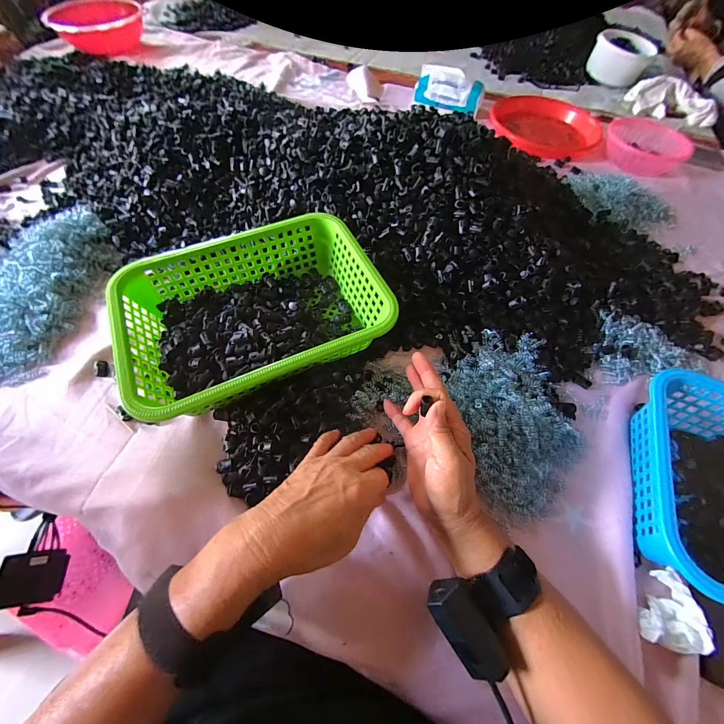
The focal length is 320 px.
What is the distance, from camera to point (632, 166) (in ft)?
2.273

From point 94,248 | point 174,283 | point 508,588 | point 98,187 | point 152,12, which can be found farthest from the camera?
point 152,12

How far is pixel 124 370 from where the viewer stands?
317 mm

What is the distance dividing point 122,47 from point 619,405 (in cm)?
146.2

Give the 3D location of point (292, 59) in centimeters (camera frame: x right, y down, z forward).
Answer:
(-19.1, -83.6, 87.5)

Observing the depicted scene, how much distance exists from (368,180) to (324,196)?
0.219 feet

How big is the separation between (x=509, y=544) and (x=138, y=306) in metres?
0.480

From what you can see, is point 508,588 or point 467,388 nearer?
point 508,588

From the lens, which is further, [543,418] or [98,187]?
[98,187]

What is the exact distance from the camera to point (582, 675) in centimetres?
23.1

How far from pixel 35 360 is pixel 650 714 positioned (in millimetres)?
691

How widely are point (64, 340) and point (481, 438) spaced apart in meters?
0.551

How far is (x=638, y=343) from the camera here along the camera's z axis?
437 millimetres

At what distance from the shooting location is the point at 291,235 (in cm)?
44.5

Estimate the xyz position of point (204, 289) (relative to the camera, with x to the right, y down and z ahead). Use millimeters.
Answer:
(-216, -100, 434)

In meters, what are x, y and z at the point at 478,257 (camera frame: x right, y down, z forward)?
(0.158, -0.142, 0.430)

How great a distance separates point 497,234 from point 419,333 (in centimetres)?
16.8

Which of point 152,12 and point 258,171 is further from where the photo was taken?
point 152,12

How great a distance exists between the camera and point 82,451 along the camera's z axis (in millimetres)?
352

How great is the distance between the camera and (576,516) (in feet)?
1.130

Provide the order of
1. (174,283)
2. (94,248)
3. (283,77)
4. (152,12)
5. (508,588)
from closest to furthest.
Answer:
(508,588) → (174,283) → (94,248) → (283,77) → (152,12)

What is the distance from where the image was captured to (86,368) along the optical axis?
0.404 meters

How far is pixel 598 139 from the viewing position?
0.720 m
